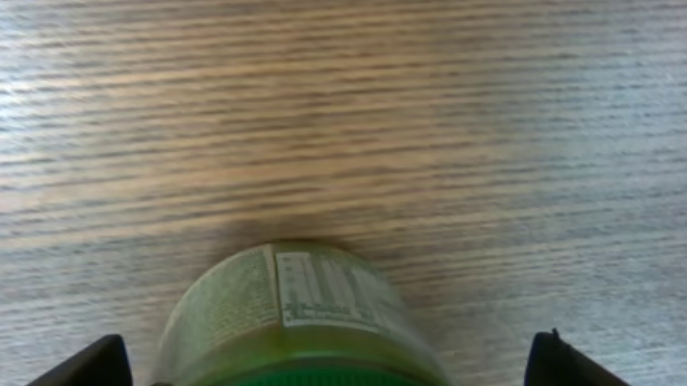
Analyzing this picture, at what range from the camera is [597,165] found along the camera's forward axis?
144 millimetres

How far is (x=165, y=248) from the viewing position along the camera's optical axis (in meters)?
0.13

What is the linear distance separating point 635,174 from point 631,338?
53 millimetres

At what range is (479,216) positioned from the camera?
0.466ft

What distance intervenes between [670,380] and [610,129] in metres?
0.09

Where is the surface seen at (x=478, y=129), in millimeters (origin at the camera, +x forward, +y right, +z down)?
(136, 36, -17)

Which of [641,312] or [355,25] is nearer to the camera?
[355,25]

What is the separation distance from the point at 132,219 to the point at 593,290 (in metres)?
0.13

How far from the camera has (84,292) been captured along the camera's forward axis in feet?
0.42

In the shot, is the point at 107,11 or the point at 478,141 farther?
the point at 478,141

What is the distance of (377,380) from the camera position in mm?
77

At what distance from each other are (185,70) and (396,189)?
0.06m

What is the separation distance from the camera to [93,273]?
129mm

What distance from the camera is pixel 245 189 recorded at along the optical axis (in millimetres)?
130

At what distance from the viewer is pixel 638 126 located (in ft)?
0.47

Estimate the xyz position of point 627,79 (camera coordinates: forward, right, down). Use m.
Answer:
(0.140, 0.079, -0.031)

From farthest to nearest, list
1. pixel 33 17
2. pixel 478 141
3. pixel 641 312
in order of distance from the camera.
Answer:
1. pixel 641 312
2. pixel 478 141
3. pixel 33 17

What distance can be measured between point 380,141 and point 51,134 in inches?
3.21

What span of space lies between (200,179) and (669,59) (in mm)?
132

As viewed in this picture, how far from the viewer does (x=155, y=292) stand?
0.434 ft

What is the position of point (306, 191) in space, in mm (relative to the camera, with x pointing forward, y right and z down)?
(133, -10, 0)

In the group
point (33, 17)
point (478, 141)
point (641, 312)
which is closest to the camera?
point (33, 17)
